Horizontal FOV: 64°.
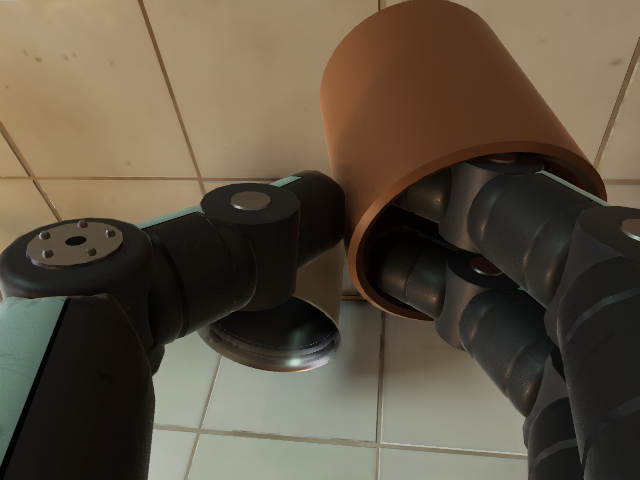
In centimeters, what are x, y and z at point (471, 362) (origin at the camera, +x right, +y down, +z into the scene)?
(13.3, 10.8, 45.2)

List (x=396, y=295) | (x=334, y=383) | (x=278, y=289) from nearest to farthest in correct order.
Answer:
(x=278, y=289), (x=396, y=295), (x=334, y=383)

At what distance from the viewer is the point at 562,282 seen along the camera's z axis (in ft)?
0.311

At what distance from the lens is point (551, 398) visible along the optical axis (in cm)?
10.3

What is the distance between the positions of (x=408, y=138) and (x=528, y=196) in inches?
1.33

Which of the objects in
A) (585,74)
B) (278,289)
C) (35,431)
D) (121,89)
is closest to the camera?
(35,431)

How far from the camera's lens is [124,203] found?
0.453m

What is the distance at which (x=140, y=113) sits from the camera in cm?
38.0

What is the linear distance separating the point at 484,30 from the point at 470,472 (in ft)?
1.107

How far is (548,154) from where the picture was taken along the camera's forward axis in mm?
118

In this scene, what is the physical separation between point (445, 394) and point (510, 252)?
35.9 cm

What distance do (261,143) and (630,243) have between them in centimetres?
32.5

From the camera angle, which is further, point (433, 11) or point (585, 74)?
point (585, 74)

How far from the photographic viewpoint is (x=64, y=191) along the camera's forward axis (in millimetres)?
451

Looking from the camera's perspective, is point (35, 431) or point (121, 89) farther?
point (121, 89)

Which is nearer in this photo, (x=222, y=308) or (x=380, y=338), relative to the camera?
(x=222, y=308)

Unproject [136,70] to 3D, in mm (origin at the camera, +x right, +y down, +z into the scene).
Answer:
(-127, -117, 355)

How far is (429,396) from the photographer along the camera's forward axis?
43.4 cm

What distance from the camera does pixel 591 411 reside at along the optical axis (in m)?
0.064

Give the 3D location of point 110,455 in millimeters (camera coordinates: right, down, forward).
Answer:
(-26, 27, 64)

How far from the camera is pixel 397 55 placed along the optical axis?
150 millimetres

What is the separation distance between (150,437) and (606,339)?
6.7 centimetres

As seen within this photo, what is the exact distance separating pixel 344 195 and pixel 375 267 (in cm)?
2.4
